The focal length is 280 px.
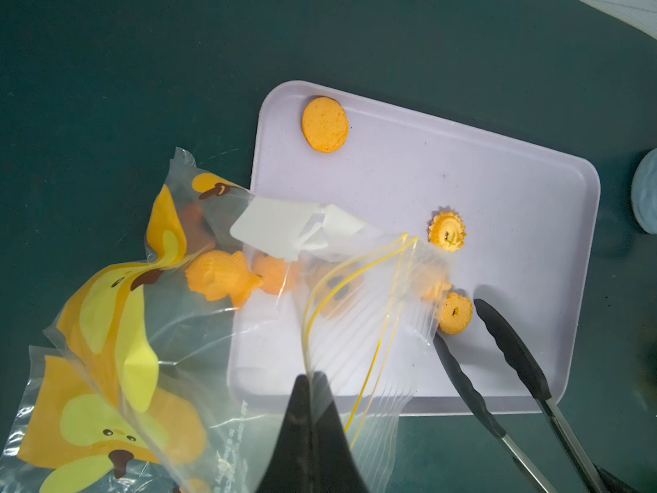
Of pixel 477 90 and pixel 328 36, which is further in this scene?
pixel 477 90

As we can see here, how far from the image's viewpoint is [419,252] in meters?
0.277

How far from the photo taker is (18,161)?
180 millimetres

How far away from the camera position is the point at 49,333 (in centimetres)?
18.8

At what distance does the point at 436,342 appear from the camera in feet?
0.948

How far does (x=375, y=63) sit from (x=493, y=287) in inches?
9.59

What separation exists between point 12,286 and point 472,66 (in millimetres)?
429

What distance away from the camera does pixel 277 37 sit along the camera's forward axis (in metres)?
0.223

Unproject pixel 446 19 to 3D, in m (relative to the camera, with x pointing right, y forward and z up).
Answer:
(0.112, 0.267, 0.203)

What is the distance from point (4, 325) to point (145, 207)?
0.414ft

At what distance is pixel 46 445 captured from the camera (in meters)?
0.199

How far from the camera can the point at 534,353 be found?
334 millimetres

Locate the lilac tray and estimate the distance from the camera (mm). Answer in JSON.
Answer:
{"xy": [516, 205], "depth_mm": 308}

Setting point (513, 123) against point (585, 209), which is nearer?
point (513, 123)

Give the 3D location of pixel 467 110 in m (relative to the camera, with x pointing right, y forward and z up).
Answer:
(0.137, 0.282, 0.127)

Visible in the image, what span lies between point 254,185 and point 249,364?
0.143m

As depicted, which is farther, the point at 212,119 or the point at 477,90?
the point at 477,90

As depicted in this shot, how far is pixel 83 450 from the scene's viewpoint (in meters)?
0.206

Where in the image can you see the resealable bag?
(354,325)
